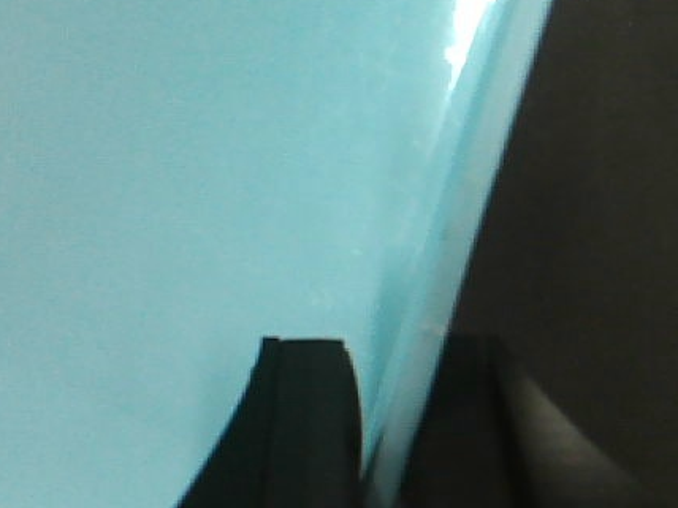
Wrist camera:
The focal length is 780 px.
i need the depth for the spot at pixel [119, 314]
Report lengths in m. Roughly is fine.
The spot at pixel [119, 314] sits about 0.20 m away.
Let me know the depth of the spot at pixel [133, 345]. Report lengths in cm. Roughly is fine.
Depth: 20 cm.
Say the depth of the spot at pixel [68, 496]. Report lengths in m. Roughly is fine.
Roughly 0.21 m.
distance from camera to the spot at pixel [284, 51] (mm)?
It's about 194 mm away.
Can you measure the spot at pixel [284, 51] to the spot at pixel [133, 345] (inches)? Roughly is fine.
Approximately 3 in.
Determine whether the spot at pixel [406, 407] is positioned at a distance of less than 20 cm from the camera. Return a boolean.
true
